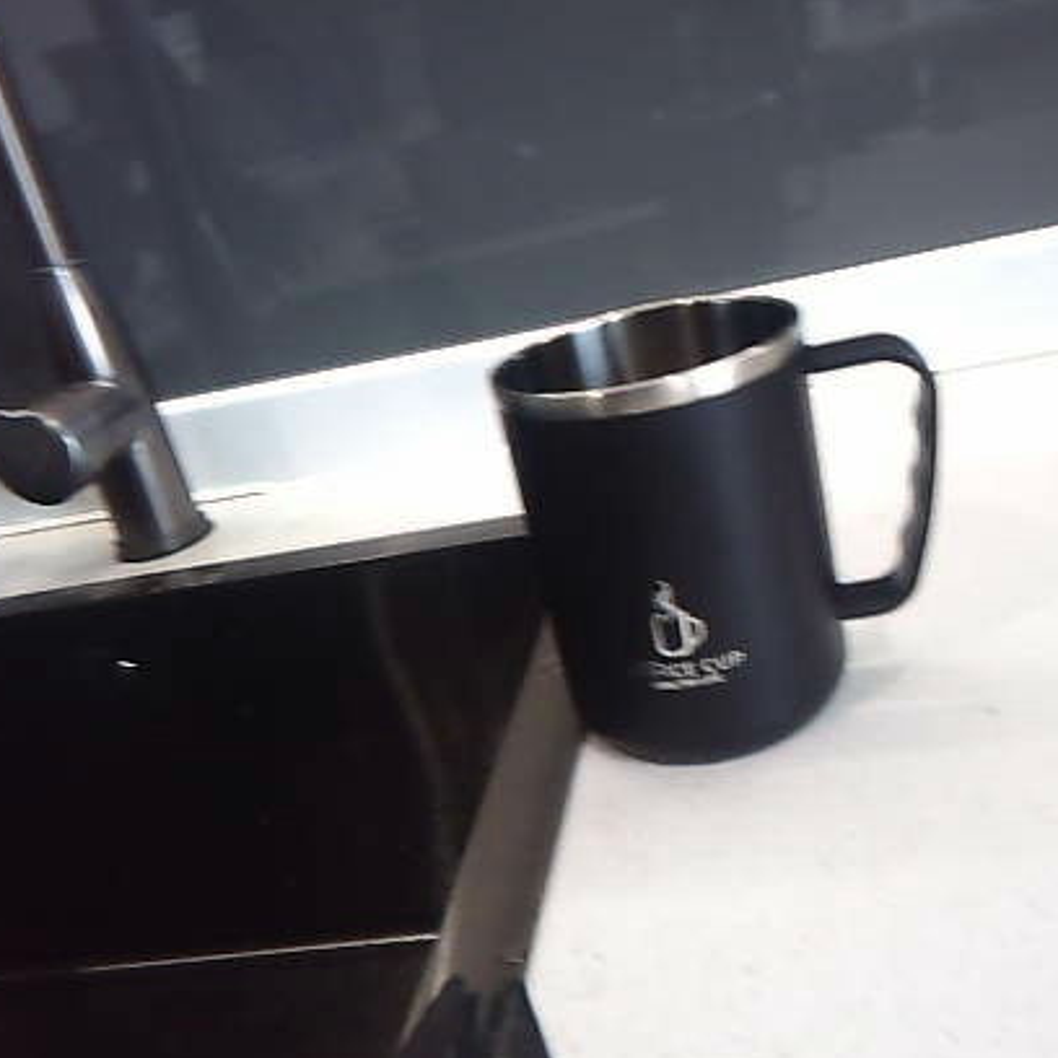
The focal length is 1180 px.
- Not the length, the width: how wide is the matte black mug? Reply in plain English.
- I'd say 10.8 centimeters.
